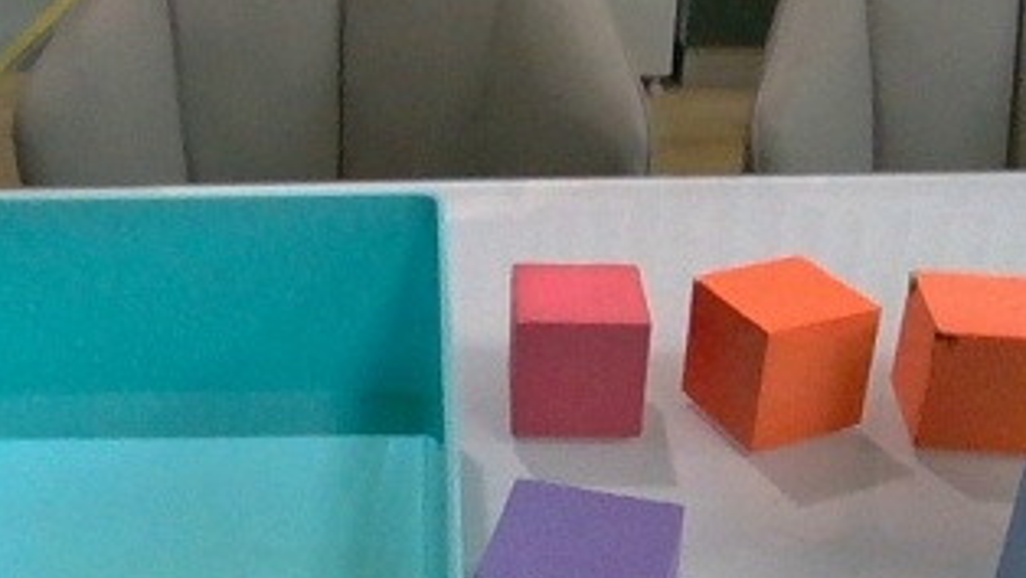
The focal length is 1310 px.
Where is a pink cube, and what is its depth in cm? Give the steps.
Position in the image: (583, 318)
Endpoints: (579, 266), (579, 435)
Size in pixels = 435 - 266 = 169 px
Real size ≈ 7.6 cm
Depth = focal length · real size / size in pixels = 1310 · 7.6 / 169 = 58.9 cm
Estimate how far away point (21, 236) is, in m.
0.581
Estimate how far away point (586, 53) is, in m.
0.969
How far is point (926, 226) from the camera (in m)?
0.791
